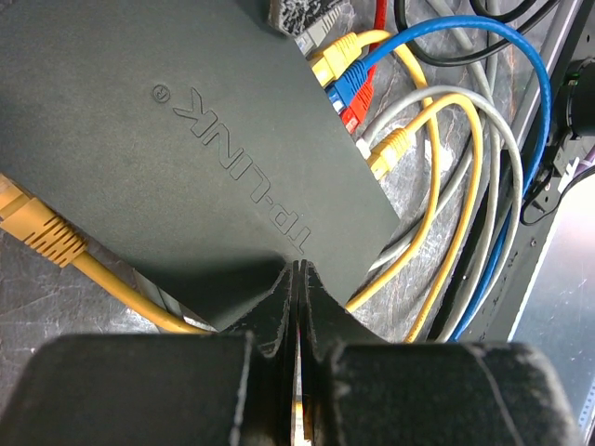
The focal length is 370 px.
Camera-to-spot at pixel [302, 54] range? 136 mm
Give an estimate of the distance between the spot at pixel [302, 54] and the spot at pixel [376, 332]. 185 mm
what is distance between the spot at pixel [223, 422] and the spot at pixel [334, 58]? 157 mm
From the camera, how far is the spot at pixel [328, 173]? 154 mm
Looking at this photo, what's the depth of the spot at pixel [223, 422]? 29 mm
